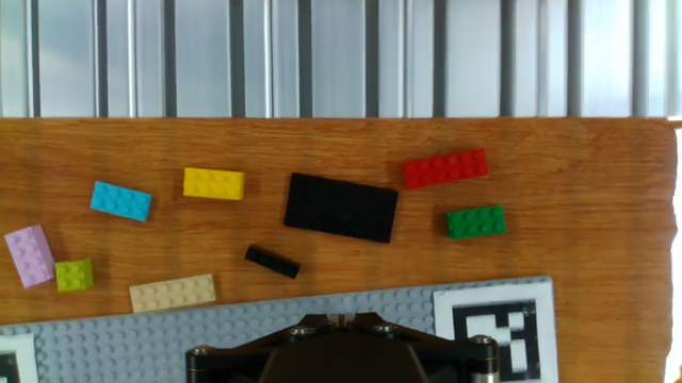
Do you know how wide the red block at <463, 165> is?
1.5 cm
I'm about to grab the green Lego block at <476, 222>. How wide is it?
1.6 cm
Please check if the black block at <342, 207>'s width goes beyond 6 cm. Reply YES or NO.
NO
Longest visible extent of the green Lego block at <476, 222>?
3.3 cm
